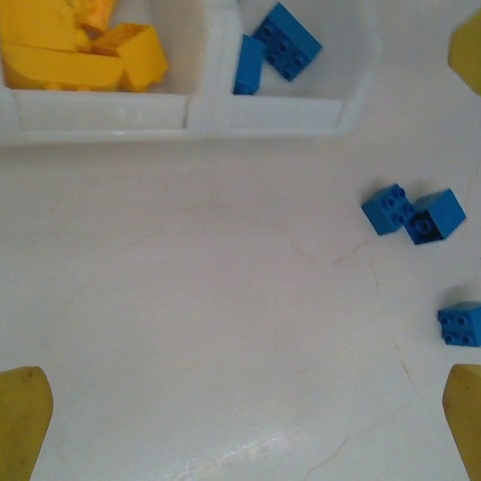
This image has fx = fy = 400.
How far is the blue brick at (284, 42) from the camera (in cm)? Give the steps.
Real size ≈ 4.5 cm
Edge pixels: (263, 21), (307, 65)
Apparent size = √((307 - 263)² + (65 - 21)²) = 62 px
Depth = focal length × real size / apparent size = 400 × 4.5 / 62 = 29.0 cm
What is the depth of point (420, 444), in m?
0.32
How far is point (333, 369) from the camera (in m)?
0.30
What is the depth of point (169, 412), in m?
0.24
